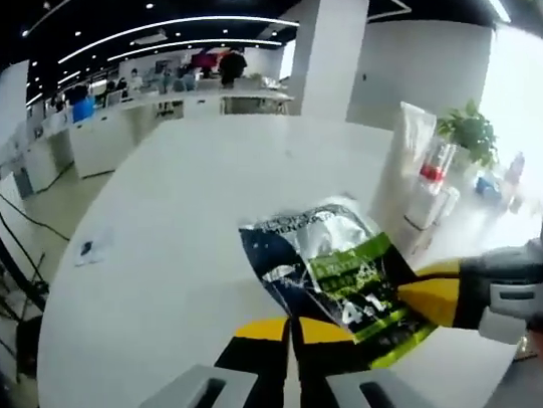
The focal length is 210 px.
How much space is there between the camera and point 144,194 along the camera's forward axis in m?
0.338

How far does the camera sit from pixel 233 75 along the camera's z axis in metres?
3.275

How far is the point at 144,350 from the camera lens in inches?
5.18

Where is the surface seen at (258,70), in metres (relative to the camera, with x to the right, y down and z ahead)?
(-0.370, -3.025, 4.154)

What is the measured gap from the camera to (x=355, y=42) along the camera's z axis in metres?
1.988

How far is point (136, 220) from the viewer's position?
0.278m

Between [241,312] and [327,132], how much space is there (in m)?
0.774

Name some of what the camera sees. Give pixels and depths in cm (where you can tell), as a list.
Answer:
- potted plant (473, 132)
- white table (184, 220): 28.7 cm
- flat foil pouch (329, 265): 13.6 cm

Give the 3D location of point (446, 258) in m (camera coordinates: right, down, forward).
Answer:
(0.274, 0.083, 0.244)

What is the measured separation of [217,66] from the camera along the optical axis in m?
3.509

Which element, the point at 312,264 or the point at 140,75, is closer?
the point at 312,264

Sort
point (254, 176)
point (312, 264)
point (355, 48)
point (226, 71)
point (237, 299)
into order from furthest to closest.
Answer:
point (226, 71) > point (355, 48) > point (254, 176) > point (237, 299) > point (312, 264)

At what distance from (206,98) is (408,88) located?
244.5 cm

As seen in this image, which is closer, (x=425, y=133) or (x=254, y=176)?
(x=425, y=133)

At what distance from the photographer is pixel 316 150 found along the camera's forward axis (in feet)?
1.903

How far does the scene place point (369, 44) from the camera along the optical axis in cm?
241.5

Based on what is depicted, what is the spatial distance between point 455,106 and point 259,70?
3.998 metres

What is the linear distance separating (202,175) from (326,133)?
0.552 meters
